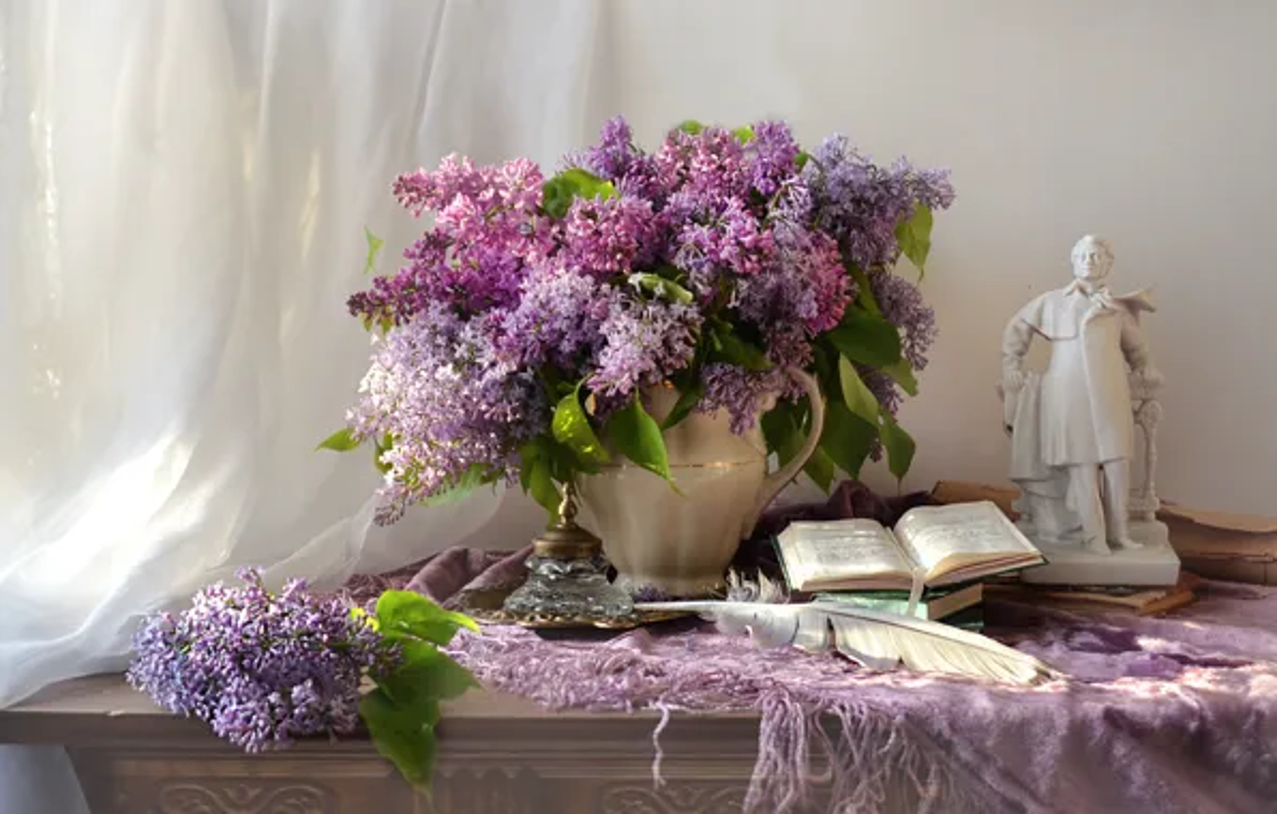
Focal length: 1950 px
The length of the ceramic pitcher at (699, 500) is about 0.2 metres.
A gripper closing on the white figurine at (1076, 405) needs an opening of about 0.1 metres.
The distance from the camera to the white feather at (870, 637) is 1.3 metres.
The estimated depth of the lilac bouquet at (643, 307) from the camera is 1.3 metres.
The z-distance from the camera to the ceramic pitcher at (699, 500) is 1.4 metres.
